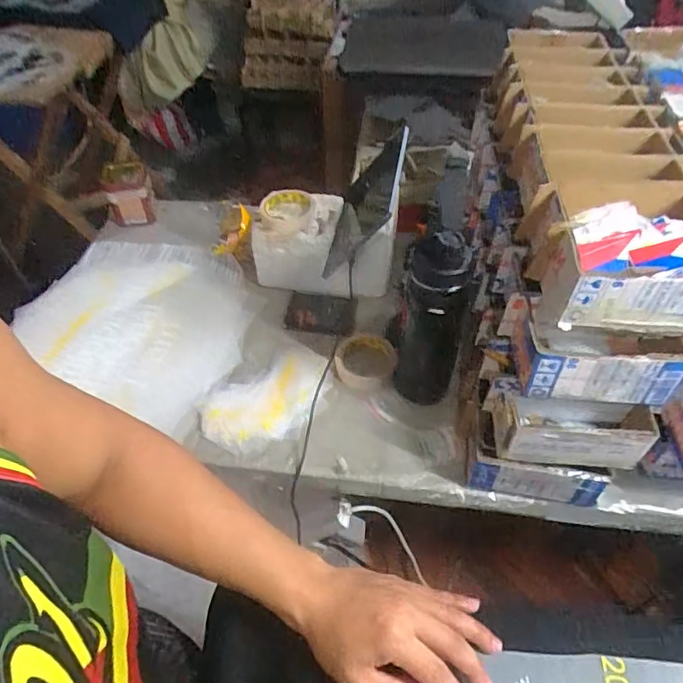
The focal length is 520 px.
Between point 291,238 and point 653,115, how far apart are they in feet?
1.786

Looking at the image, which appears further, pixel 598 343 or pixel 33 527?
pixel 598 343

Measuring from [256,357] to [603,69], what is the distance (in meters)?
0.689

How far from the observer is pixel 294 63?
2.561m

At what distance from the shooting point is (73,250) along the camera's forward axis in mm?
2000

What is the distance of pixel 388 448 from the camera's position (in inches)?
28.48

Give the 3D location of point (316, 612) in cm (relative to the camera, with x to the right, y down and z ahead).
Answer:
(-2.0, 21.6, 41.6)

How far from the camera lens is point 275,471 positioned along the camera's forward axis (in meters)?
0.707

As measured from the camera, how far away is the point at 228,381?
80.9 centimetres

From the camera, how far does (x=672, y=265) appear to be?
50.3cm

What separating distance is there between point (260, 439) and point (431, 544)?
355 mm

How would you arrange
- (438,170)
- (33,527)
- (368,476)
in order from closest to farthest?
1. (33,527)
2. (368,476)
3. (438,170)

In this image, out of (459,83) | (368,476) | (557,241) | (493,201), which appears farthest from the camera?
(459,83)

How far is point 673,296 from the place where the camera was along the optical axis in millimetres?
479

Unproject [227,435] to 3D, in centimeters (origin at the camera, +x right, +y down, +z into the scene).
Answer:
(-16.1, 13.3, 73.4)

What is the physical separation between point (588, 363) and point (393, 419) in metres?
0.316

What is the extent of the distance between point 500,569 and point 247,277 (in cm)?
67.3

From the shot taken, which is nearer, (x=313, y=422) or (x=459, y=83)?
(x=313, y=422)

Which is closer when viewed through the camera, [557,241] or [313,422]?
[557,241]

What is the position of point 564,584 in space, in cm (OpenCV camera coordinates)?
(34.2, 37.3, 80.1)

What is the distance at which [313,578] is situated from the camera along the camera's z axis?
0.429 m

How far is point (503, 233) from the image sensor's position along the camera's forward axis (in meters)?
0.675

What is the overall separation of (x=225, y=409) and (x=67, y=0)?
185.9 cm
